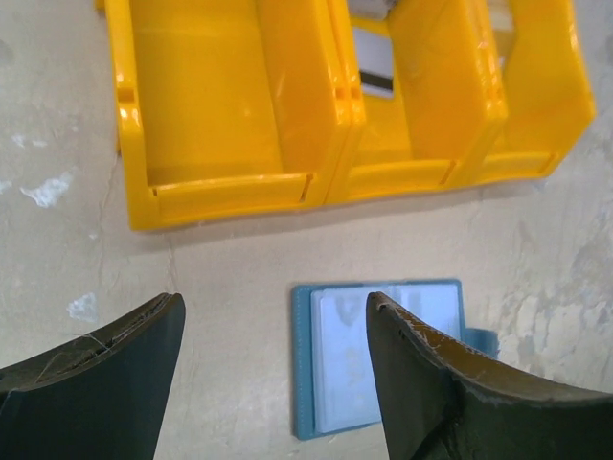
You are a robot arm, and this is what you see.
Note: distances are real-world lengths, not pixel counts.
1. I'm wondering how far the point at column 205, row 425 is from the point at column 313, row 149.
7.2 inches
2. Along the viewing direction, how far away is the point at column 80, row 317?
9.0 inches
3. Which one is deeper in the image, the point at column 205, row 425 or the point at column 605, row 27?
the point at column 605, row 27
